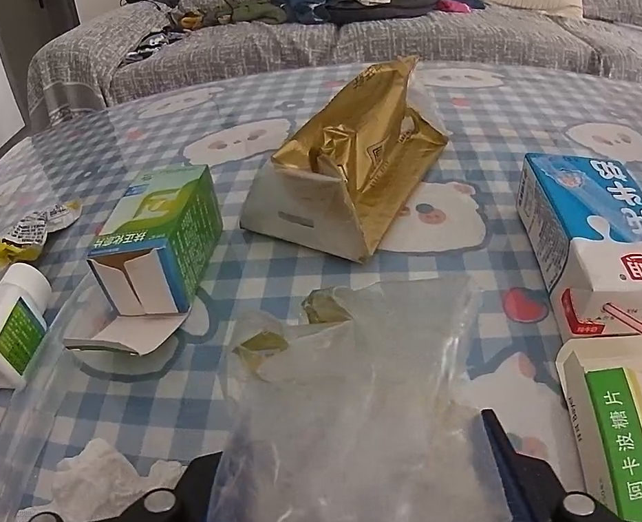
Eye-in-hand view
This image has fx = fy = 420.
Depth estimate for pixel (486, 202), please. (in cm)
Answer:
25.4 cm
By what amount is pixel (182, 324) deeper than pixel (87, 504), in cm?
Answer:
10.5 cm
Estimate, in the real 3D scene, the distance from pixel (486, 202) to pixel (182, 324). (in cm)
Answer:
19.5 cm
